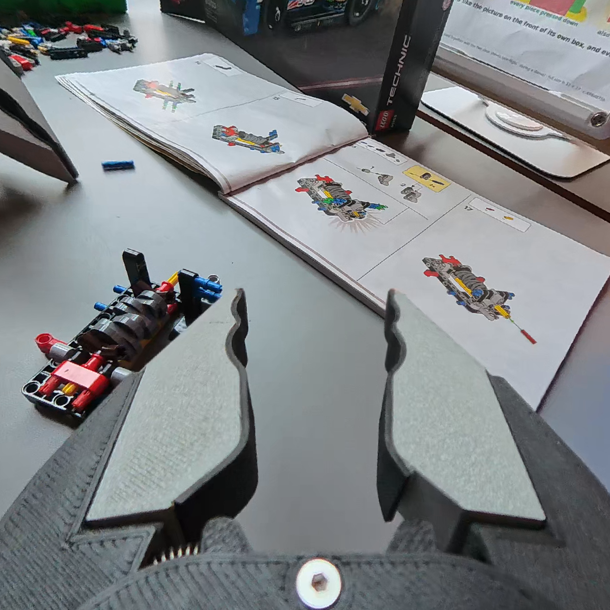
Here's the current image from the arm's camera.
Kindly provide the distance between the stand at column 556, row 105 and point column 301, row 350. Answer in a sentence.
Measured point to point, the stand at column 556, row 105 and point column 301, row 350 are 33.6 cm apart.

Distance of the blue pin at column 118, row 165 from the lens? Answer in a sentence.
The distance from the camera to the blue pin at column 118, row 165 comes out to 31.6 cm.

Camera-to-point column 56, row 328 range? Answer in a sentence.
Point column 56, row 328 is at a depth of 21.0 cm.

